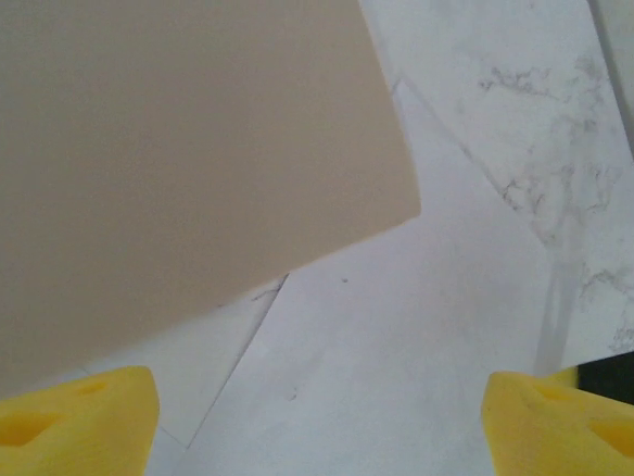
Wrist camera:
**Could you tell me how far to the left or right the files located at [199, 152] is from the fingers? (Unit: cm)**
Best guess: 4.9 cm left.

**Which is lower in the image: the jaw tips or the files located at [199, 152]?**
The jaw tips are lower in the image.

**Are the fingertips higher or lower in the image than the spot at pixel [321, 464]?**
The fingertips are higher in the image.

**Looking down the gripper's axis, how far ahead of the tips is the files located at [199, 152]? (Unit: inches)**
Looks like 3.9 in.

